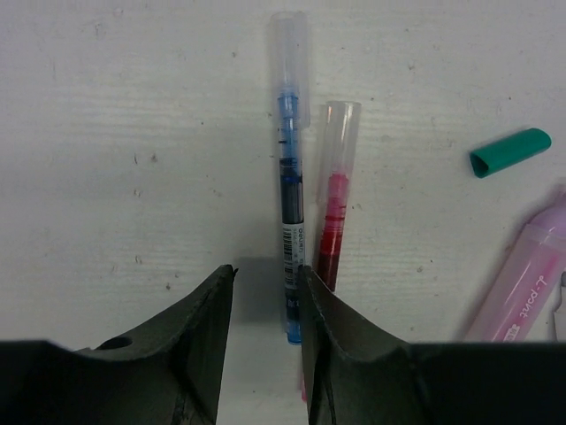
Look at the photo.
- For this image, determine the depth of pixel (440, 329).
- The camera sees pixel (440, 329) at a depth of 6.7 in.
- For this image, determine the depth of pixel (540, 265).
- The camera sees pixel (540, 265) at a depth of 6.0 in.
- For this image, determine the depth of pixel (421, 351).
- The camera sees pixel (421, 351) at a depth of 1.3 in.
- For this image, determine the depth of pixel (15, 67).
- The camera sees pixel (15, 67) at a depth of 5.4 in.
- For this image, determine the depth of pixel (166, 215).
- The camera sees pixel (166, 215) at a depth of 6.0 in.
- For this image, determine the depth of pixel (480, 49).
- The camera sees pixel (480, 49) at a depth of 5.8 in.
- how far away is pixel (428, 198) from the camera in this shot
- Pixel (428, 198) is at a depth of 6.2 in.
